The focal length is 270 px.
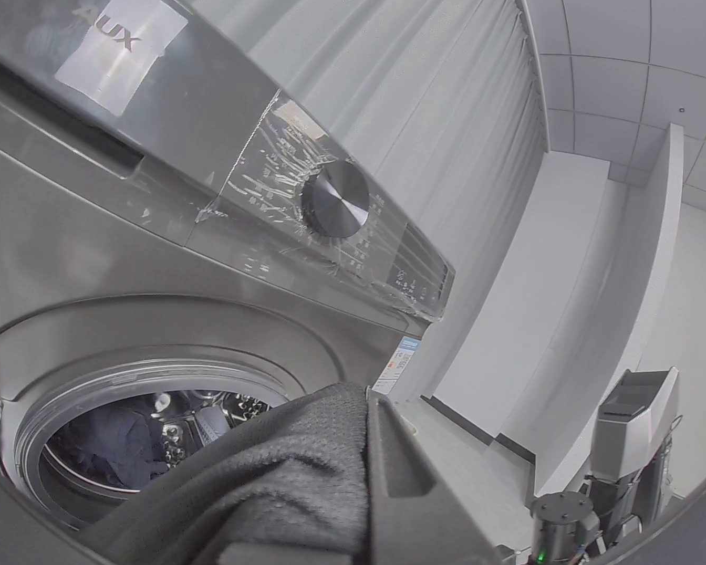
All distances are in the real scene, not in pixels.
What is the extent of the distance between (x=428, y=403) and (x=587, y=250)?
6.740 feet

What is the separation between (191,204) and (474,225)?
1.766 metres

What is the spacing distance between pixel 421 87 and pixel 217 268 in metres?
1.089

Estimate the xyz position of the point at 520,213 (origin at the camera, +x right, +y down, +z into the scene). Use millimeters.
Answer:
(1627, -630, 2321)

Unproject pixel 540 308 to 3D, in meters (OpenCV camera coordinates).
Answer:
(1.649, 0.265, 2.131)

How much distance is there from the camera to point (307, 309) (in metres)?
0.237

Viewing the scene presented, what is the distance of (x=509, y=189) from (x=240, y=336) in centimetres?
228.7

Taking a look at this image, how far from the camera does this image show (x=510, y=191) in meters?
1.934

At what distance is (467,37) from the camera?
0.923 m

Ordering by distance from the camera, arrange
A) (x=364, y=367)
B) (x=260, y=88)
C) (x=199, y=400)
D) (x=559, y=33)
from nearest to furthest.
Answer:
(x=260, y=88)
(x=364, y=367)
(x=199, y=400)
(x=559, y=33)

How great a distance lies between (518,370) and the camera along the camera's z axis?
2.119 meters

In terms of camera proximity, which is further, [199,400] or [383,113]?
[383,113]

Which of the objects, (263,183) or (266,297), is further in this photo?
(266,297)

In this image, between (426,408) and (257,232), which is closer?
(257,232)

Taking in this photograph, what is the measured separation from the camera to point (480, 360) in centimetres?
231.0

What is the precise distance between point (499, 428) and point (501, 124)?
7.892 ft

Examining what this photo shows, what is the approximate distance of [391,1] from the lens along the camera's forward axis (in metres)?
0.635

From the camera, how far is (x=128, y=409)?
347mm

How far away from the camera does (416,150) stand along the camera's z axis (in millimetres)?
1000

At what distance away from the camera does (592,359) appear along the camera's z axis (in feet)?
6.111

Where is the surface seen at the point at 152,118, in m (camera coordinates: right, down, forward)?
(-0.103, -0.081, 0.104)

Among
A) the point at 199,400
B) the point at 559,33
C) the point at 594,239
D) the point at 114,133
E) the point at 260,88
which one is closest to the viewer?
the point at 114,133

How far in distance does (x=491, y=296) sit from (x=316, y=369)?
2468 millimetres
